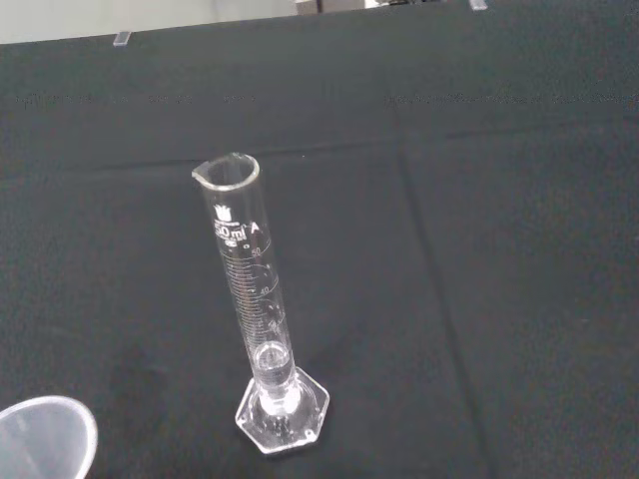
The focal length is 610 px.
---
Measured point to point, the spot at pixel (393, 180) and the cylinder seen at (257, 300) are 11.5 inches apart.
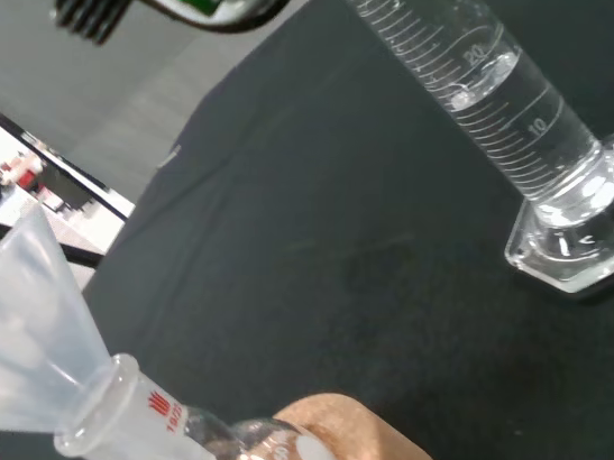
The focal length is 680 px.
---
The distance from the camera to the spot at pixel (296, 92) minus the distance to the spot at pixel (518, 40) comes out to 10.2 inches.
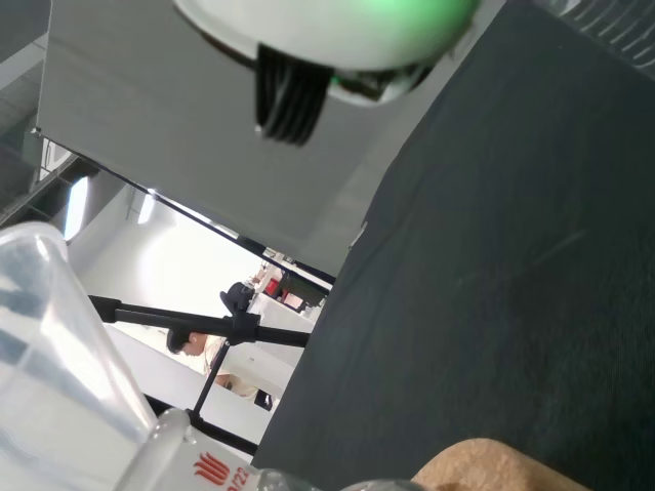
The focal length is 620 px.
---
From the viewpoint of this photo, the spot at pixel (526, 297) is 9.0 inches away.
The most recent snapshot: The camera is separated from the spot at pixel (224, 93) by 67.2 inches.
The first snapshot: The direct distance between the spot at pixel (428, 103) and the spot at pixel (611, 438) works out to 16.0 inches.
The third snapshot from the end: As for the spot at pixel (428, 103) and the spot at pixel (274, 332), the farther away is the spot at pixel (428, 103).
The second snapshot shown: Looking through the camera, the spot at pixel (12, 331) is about 5.7 inches away.
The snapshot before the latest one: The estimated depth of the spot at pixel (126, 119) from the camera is 76.9 inches.
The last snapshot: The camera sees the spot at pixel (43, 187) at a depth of 206.4 inches.
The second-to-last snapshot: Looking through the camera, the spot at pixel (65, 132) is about 81.0 inches away.
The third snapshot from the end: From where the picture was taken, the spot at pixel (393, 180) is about 22.5 inches away.
